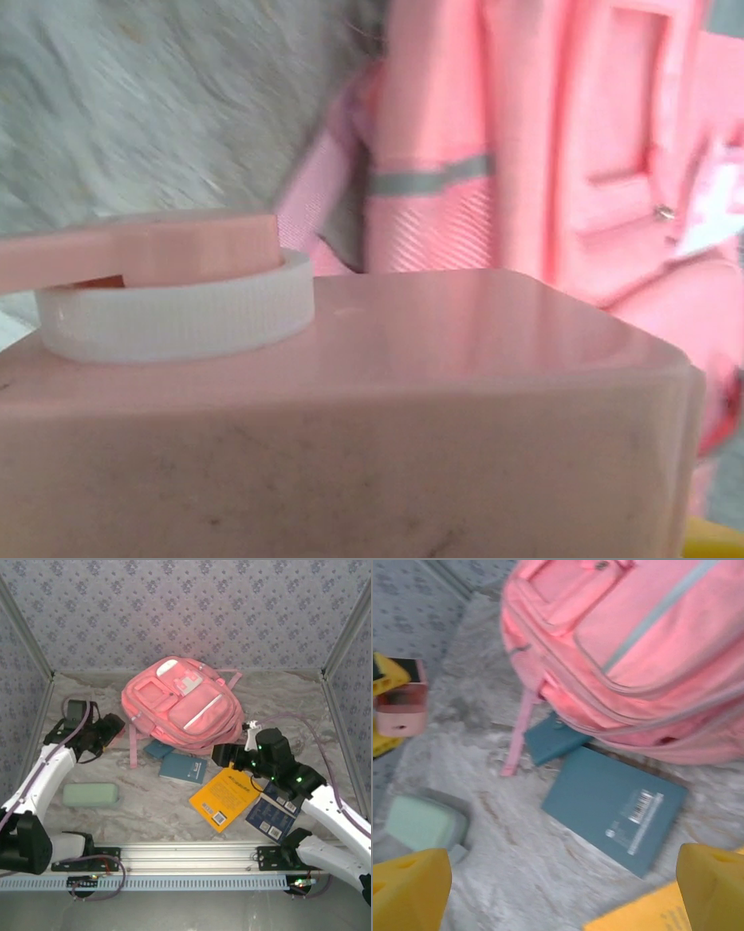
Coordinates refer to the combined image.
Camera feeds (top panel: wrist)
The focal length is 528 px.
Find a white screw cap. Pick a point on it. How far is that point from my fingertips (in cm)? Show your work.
Where the fingertips would meet: pixel (334, 520), depth ≈ 9.3 cm
White screw cap: pixel (173, 315), depth ≈ 5.5 cm
Ahead = object depth - fingertip depth = 5.5 - 9.3 = -3.8 cm
Right of the fingertips ≈ -1.7 cm
Down from the fingertips ≈ -3.6 cm
Distance = √(ahead² + right² + down²) = √((-3.8)² + (-1.7)² + (-3.6)²) = 5.5 cm
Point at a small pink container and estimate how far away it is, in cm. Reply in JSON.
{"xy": [321, 456], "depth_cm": 5.0}
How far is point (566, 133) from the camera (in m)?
0.221
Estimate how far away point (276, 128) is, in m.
0.247
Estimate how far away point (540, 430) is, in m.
0.051
